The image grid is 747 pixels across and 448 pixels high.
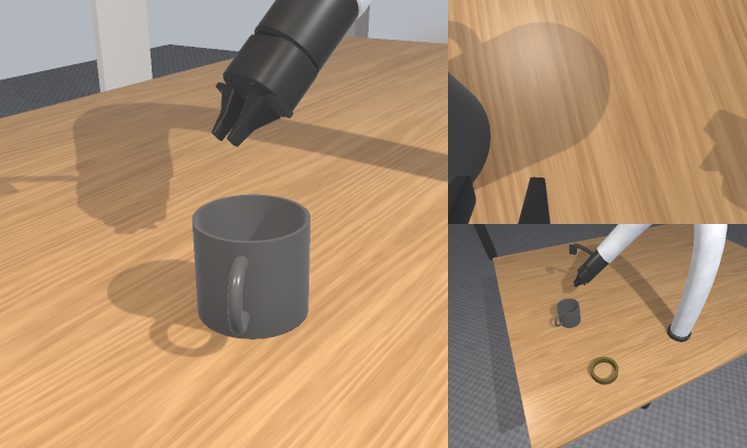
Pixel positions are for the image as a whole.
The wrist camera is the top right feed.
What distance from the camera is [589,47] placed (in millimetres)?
255

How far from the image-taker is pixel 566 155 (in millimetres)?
234

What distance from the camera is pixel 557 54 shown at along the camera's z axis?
9.99 inches

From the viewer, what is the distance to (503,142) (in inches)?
9.31

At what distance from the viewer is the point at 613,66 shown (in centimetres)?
25.1

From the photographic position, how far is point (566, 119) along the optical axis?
0.241m

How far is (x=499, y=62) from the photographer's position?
252mm
